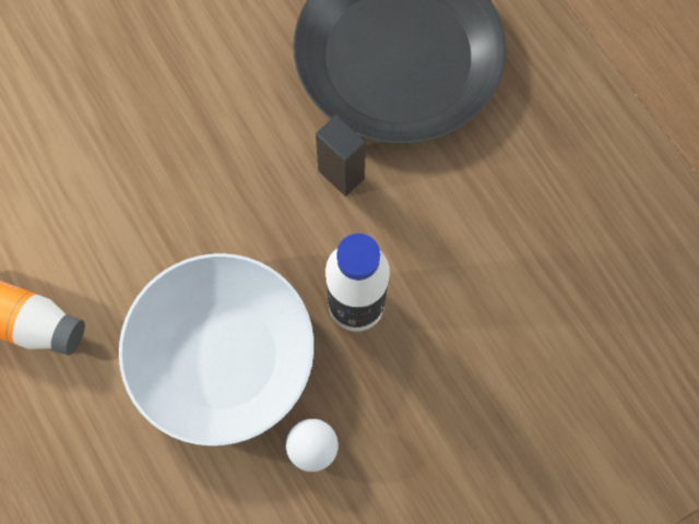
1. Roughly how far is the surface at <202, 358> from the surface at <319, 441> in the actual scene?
around 124 mm
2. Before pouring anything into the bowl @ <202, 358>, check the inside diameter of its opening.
around 146 mm
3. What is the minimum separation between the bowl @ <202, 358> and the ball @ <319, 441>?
around 12 mm
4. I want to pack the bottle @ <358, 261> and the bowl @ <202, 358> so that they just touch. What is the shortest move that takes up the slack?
around 19 mm
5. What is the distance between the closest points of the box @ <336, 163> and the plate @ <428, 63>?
around 15 mm
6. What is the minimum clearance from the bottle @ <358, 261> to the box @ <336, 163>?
around 71 mm
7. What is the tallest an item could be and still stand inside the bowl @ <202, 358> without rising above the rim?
around 36 mm
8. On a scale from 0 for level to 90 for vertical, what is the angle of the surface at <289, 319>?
around 40°
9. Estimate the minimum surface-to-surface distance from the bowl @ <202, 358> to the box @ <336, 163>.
around 95 mm
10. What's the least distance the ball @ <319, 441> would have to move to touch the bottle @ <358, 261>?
around 79 mm
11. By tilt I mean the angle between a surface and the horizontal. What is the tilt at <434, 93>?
around 0°
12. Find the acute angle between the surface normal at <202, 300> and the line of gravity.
around 27°
